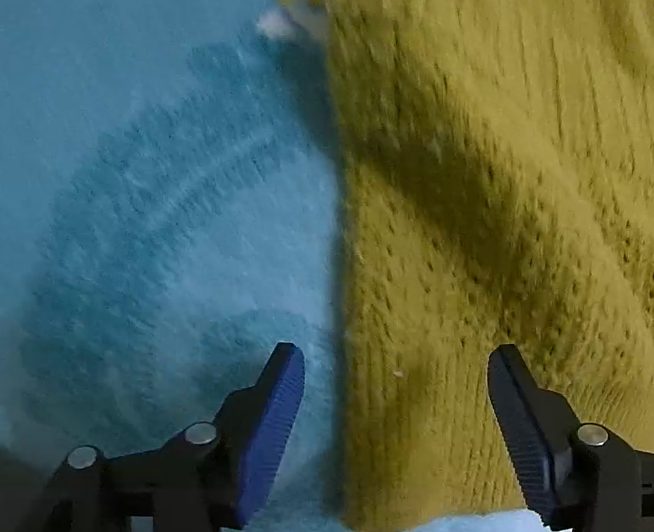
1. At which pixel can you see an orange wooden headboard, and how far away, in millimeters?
There isn't an orange wooden headboard in this view.
2. What depth would a depth sensor at the camera report for the spot at x=93, y=345?
132 mm
3. I'm checking: the spot at x=89, y=176 further than 300 mm from the camera?
no
4. Check whether the distance from the camera to the blue floral blanket near x=62, y=168 is below 90 mm.
no
5. Along the viewing direction, how far away is the olive knit sweater near x=555, y=141?
158 mm
